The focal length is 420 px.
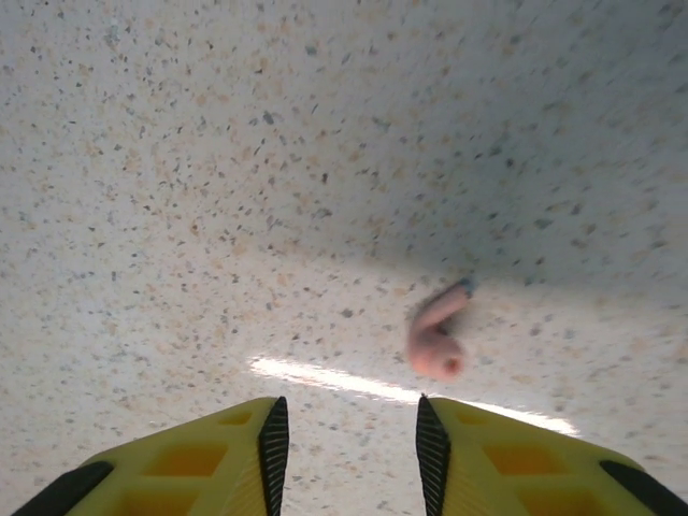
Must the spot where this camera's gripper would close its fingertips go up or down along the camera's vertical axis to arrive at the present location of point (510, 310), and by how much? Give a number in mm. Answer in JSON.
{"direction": "up", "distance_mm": 19}

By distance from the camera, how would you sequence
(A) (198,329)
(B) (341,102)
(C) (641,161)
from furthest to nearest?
(A) (198,329) > (B) (341,102) > (C) (641,161)

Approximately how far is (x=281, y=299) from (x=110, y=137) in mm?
96

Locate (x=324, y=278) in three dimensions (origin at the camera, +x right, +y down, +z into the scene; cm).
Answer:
(-0.8, 0.6, 15.2)

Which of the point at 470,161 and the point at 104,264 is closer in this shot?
the point at 470,161

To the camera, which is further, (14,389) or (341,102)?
(14,389)

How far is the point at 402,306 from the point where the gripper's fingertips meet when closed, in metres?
0.059

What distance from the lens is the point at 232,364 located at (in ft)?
0.555

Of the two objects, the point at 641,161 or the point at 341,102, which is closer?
the point at 641,161

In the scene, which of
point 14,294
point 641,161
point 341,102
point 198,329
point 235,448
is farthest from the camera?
point 14,294

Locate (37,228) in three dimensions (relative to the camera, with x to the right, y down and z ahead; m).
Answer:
(-0.138, -0.015, 0.187)

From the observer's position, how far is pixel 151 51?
6.13 inches

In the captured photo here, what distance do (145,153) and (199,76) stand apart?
0.037m

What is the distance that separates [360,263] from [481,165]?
2.00 inches

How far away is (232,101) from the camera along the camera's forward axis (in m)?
0.150

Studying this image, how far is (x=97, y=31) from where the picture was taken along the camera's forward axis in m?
0.161

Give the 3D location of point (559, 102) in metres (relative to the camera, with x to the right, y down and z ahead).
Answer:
(0.062, -0.047, 0.122)

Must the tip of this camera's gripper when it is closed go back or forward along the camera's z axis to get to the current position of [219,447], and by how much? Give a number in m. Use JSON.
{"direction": "back", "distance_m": 0.024}

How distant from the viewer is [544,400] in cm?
13.7

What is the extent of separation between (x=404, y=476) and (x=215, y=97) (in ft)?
0.512

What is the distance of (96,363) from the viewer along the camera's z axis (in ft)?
0.624

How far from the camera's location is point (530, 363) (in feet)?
0.447

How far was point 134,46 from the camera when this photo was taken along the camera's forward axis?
15.7 cm

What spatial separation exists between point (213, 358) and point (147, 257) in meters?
0.049

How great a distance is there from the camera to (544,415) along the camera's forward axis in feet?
0.453

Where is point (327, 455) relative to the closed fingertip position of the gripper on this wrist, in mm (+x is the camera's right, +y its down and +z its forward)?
(-8, 41, 71)

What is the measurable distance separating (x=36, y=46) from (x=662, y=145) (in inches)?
8.98
